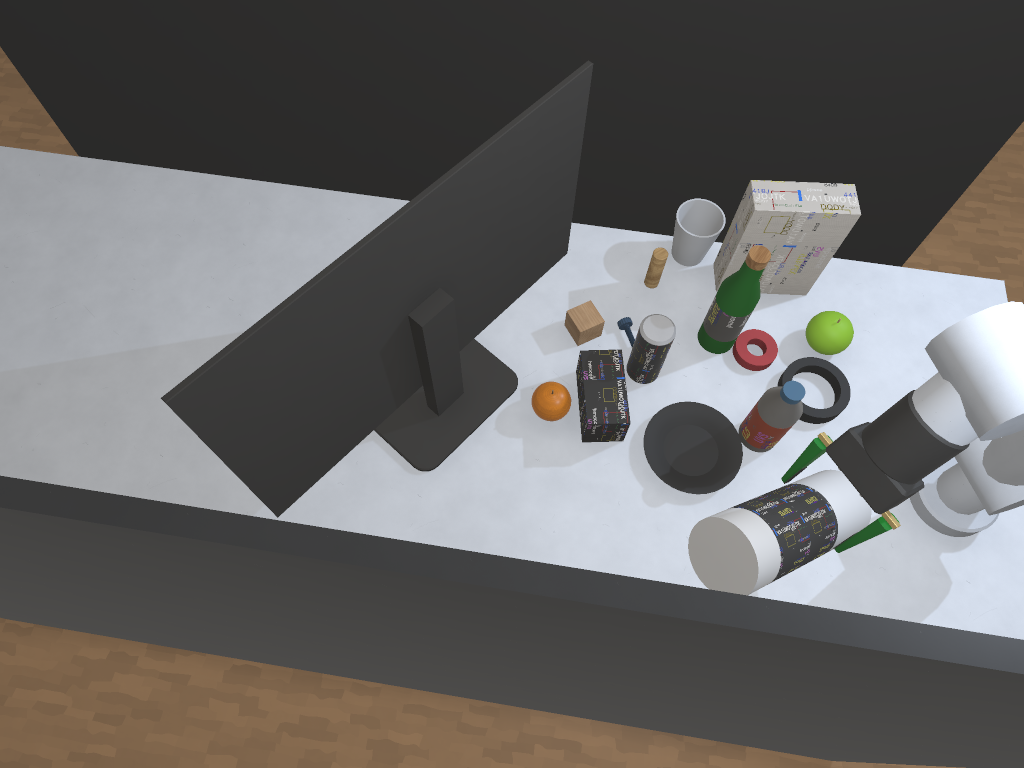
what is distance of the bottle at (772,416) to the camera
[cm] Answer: 102.5 centimeters
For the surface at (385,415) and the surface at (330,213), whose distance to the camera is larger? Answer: the surface at (330,213)
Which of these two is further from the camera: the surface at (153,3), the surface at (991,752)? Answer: the surface at (153,3)
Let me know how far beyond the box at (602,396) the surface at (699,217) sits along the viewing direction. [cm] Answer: 16.4 centimeters
